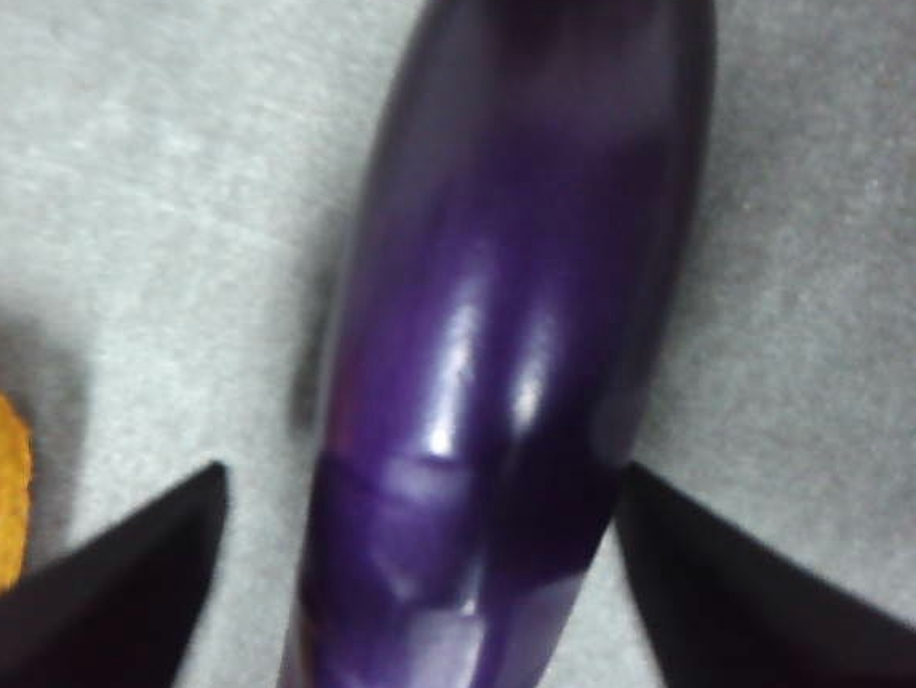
<question>wrist view, how much up or down to line the jaws with the eggplant? Roughly is fine.</question>
<answer>Up: 4 cm</answer>
<question>Whether the eggplant is to the gripper's right. Reply YES or NO.</question>
<answer>YES</answer>
